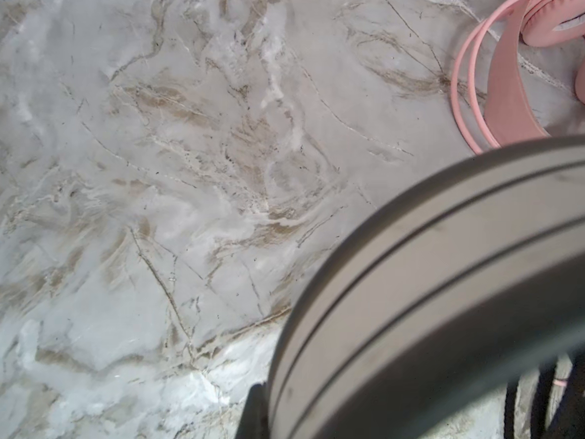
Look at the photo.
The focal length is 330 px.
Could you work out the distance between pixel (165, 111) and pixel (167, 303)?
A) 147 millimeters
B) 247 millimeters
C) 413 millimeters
A)

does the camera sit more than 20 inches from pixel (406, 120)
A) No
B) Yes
A)

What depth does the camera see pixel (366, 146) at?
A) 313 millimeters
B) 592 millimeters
A)

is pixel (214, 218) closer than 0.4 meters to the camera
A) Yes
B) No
A)

